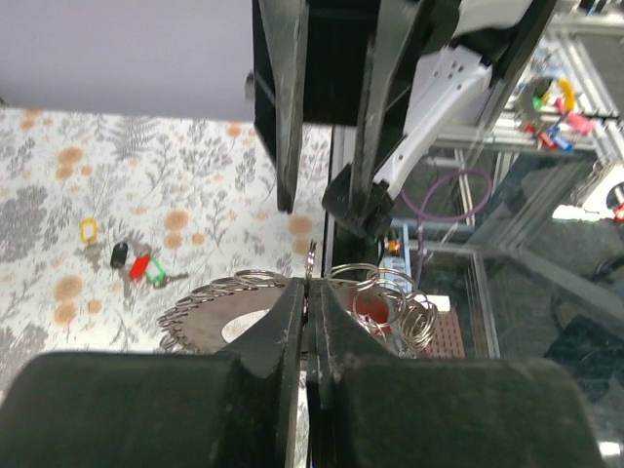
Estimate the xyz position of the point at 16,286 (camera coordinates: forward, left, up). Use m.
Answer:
(0.548, 0.437, -0.069)

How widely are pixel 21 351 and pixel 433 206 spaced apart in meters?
0.64

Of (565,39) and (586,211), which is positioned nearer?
(586,211)

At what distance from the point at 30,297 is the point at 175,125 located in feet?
1.29

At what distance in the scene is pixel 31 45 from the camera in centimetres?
69.9

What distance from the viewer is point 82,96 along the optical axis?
30.80 inches

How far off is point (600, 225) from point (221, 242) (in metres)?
0.63

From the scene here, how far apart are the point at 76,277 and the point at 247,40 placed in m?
0.48

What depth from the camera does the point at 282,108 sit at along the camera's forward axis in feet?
0.42

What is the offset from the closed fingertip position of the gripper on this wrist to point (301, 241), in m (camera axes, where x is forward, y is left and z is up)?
(0.451, 0.016, 0.015)

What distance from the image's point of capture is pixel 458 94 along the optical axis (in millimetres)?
447

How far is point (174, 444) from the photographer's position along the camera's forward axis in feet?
0.10

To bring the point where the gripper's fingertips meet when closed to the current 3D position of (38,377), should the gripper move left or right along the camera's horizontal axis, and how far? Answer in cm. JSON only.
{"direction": "left", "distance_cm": 2.0}

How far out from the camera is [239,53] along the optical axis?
2.252 ft

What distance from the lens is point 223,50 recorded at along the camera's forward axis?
68.5 cm

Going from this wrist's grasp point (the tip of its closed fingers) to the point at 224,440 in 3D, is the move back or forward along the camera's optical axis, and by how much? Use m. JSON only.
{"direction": "back", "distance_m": 0.116}

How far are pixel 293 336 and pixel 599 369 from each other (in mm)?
588

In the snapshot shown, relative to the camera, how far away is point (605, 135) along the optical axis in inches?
29.90

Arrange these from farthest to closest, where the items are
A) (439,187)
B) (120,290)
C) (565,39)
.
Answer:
(565,39) > (439,187) > (120,290)

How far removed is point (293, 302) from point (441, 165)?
0.65 metres

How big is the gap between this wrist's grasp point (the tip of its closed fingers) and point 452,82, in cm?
40.1

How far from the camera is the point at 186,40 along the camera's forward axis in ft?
2.21

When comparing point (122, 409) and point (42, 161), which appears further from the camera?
point (42, 161)

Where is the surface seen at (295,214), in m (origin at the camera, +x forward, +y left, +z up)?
(0.628, 0.031, 0.042)

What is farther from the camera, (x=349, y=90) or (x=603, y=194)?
(x=603, y=194)

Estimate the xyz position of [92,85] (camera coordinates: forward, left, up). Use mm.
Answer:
(760, 450, 312)

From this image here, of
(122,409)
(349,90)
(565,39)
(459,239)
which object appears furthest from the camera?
(565,39)
